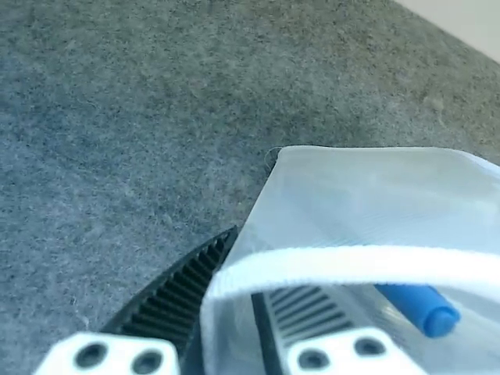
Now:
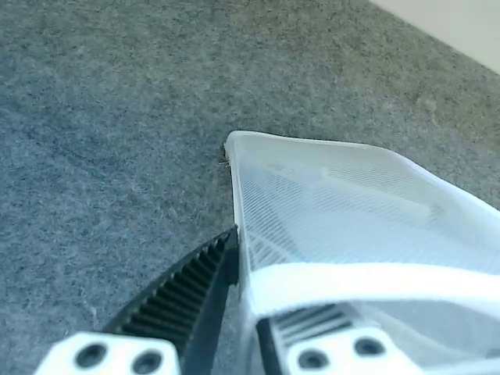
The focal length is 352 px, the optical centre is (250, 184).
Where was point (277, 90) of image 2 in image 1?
[278, 87]
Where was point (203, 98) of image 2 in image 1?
[200, 97]
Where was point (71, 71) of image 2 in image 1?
[62, 68]
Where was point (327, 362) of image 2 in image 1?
on the gripper
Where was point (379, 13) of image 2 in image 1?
[387, 4]
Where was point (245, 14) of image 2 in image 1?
[245, 5]
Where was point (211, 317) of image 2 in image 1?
on the gripper
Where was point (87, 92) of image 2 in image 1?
[78, 90]
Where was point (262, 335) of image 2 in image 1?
on the gripper
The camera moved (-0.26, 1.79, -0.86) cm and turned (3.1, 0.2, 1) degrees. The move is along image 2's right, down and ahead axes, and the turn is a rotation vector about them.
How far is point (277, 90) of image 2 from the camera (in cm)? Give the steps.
In image 1: (278, 87)
Lens distortion: small
Corrected for the turn = (278, 87) rotated by (-3.1, -0.2, -1) degrees = (275, 107)
Shift in y = 107 - 90 = 17 px
Pixels from centre = 107 - 184 = -77 px
Depth = (focal length · move down - pixels from centre · move ahead) / shift = (352 · 1.79 - (-77) · (-0.86)) / 17 = (630.08 - 66.22) / 17 = 563.86 / 17 = 33.2 cm
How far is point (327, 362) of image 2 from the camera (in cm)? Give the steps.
In image 1: it moves with the camera, so can't triangulate
Estimated depth ≈ 7.2 cm
